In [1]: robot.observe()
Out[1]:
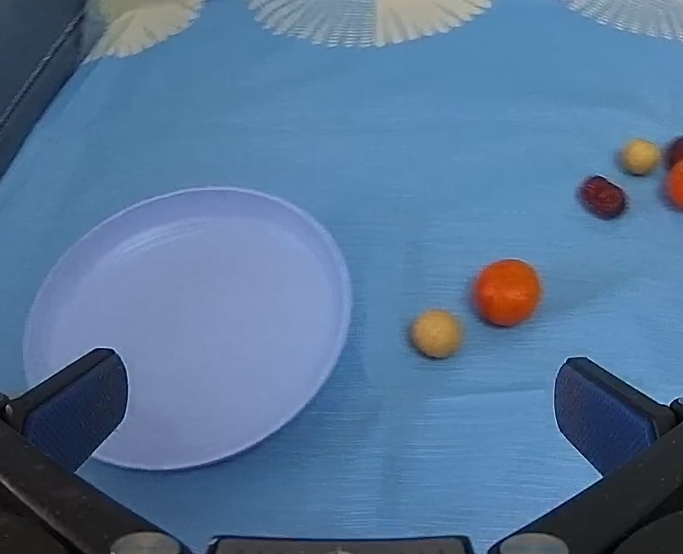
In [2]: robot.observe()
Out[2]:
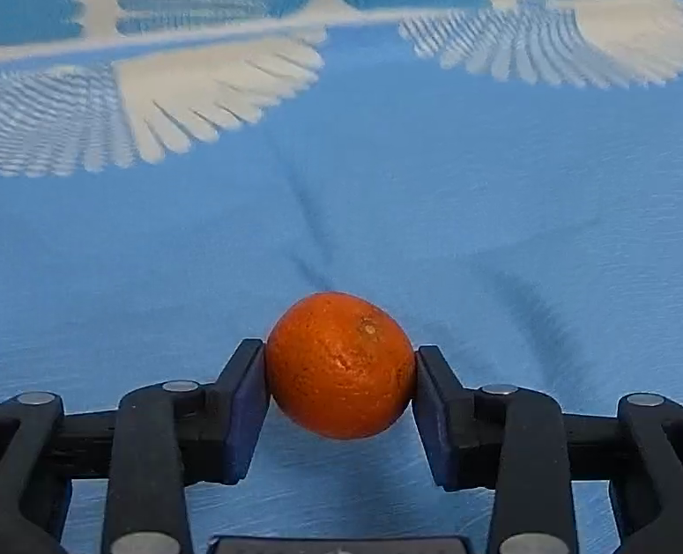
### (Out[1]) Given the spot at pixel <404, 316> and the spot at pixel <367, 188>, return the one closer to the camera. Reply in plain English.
Between the spot at pixel <404, 316> and the spot at pixel <367, 188>, the one more in the foreground is the spot at pixel <404, 316>.

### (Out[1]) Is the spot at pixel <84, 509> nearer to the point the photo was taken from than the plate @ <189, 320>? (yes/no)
yes

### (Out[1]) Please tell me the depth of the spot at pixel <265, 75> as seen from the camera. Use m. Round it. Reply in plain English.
The picture puts the spot at pixel <265, 75> at a depth of 0.55 meters.

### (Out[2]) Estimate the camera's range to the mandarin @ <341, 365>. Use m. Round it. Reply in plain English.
The distance from the camera to the mandarin @ <341, 365> is 0.13 meters.

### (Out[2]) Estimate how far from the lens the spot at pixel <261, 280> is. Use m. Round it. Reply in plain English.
The distance from the camera to the spot at pixel <261, 280> is 0.23 meters.

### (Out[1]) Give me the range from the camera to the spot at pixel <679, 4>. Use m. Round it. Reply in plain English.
The depth of the spot at pixel <679, 4> is 0.53 meters.

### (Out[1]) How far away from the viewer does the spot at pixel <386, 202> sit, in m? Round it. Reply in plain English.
The depth of the spot at pixel <386, 202> is 0.44 meters.

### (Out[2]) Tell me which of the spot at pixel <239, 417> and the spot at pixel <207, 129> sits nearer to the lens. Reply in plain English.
In the comparison between the spot at pixel <239, 417> and the spot at pixel <207, 129>, the closer to the camera is the spot at pixel <239, 417>.

